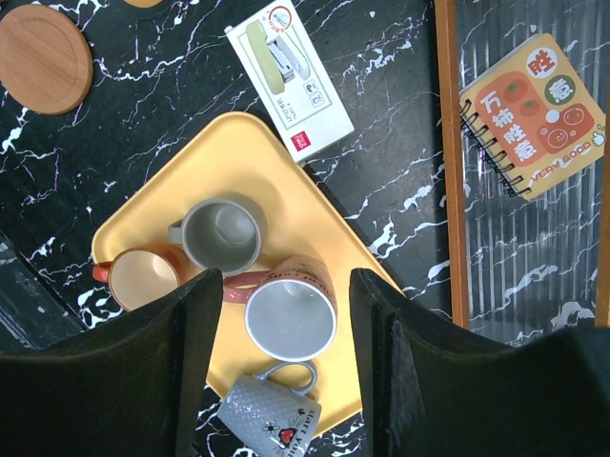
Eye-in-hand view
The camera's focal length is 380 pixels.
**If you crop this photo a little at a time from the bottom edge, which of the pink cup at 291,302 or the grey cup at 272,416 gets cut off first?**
The grey cup.

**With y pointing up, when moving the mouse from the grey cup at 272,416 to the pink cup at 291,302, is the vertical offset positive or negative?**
Positive.

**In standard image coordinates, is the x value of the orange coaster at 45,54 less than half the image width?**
Yes.

